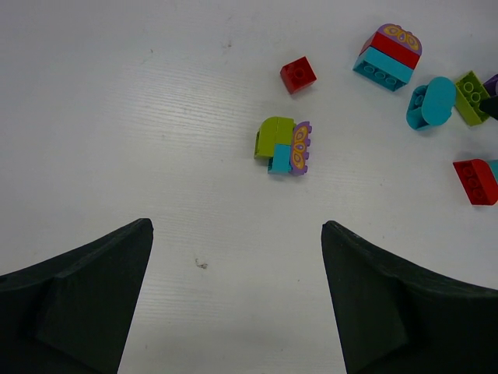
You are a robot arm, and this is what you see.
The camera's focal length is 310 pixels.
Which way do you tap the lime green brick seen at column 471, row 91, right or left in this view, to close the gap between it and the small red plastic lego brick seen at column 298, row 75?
left
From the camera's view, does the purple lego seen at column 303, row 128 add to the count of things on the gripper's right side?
yes
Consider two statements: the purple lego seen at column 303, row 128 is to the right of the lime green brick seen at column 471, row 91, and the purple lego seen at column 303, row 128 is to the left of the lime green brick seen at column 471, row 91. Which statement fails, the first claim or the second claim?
the first claim
